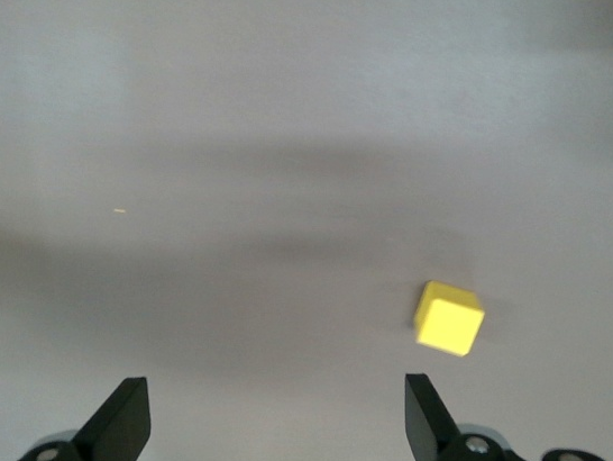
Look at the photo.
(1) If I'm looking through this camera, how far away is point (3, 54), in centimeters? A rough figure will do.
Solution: 48 centimeters
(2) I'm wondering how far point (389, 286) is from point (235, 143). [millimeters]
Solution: 226 millimeters
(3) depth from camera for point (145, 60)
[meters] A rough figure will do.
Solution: 0.46 meters
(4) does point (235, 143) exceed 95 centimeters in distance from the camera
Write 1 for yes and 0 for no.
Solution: 0
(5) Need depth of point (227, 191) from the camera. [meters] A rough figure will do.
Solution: 0.48 meters
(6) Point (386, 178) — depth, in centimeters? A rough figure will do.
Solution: 44 centimeters
